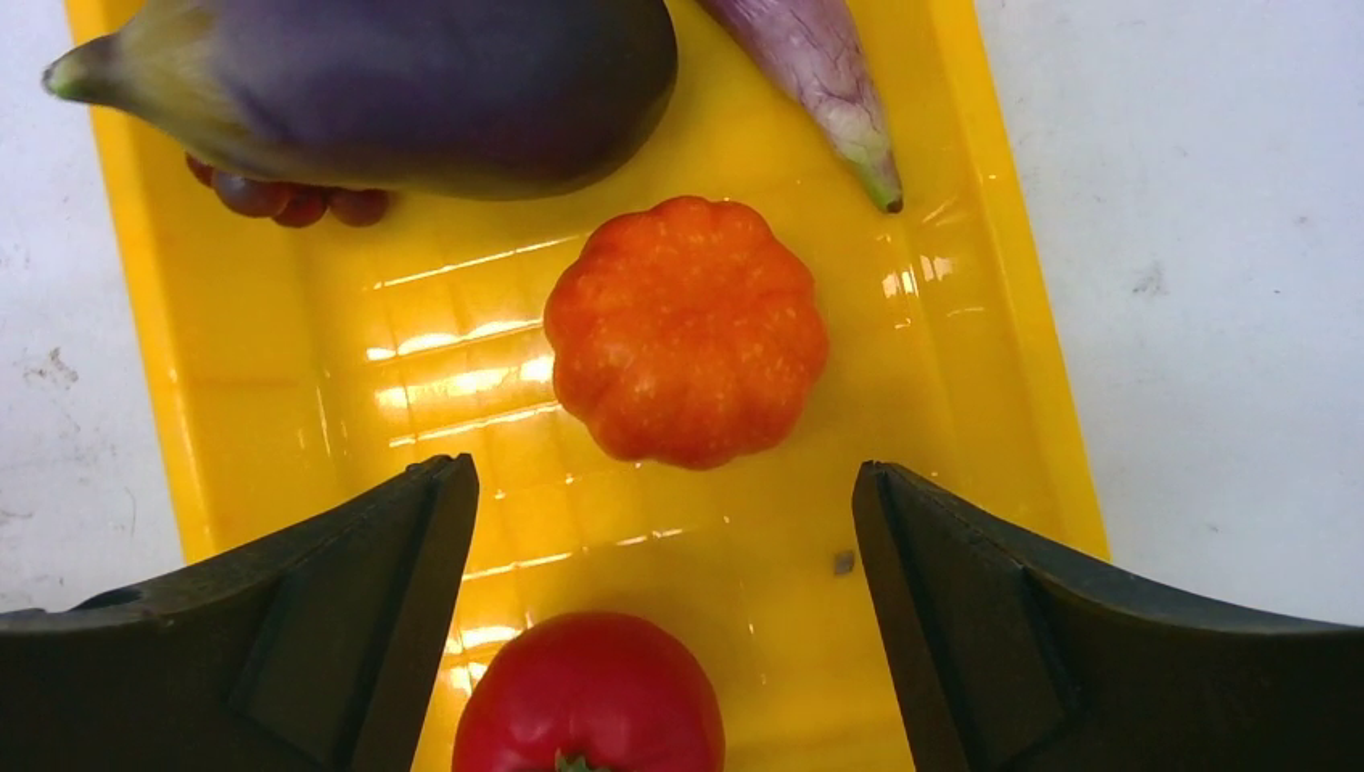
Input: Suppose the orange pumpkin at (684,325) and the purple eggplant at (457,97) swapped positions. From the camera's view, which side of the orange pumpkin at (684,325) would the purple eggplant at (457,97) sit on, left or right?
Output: right
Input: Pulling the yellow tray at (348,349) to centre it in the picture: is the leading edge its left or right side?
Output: right
